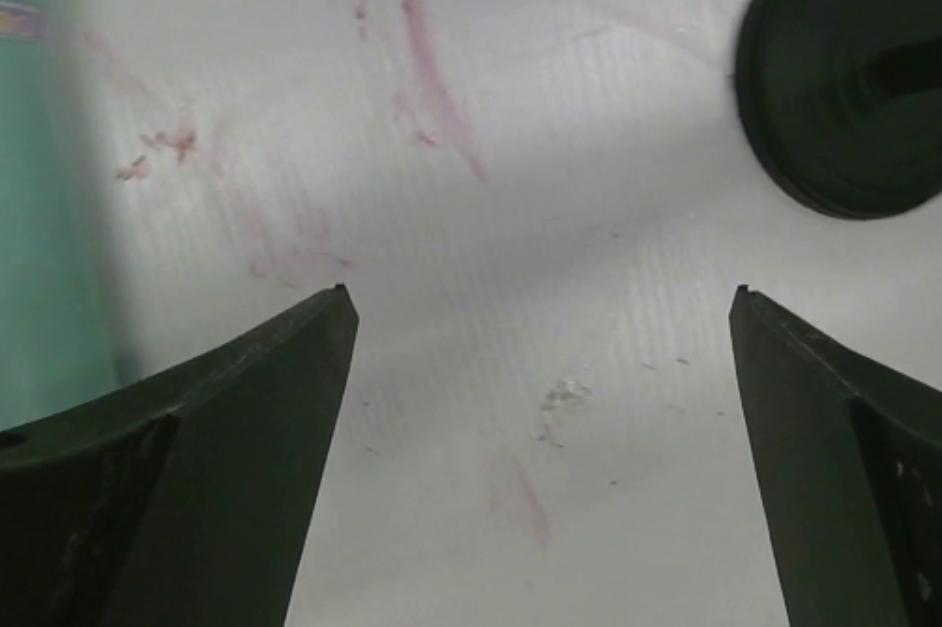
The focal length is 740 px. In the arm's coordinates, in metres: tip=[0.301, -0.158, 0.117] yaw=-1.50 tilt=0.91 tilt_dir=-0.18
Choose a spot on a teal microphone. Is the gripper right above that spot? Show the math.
Teal microphone: pixel (40, 352)
Where the gripper would land: (464, 272)
Error right in the image ~ -0.114 m
Error up in the image ~ -0.016 m
Image right, in the arm's axes = (cos(yaw), sin(yaw)) = (cos(-1.50), sin(-1.50)) = (0.071, -0.997)
Image up, in the arm's axes = (-sin(yaw), cos(yaw)) = (0.997, 0.071)
Move = error right * image right + error up * image up = -0.114 * (0.071, -0.997) + (-0.016) * (0.997, 0.071) = (-0.024, 0.113) m
Goal = tip + move = (0.301, -0.158) + (-0.024, 0.113) = (0.277, -0.045) m
Length of the move = sqrt((-0.024)**2 + 0.113**2) = 0.116 m
Lined up (within 0.02 m)? 0.116 >= 0.02, so no
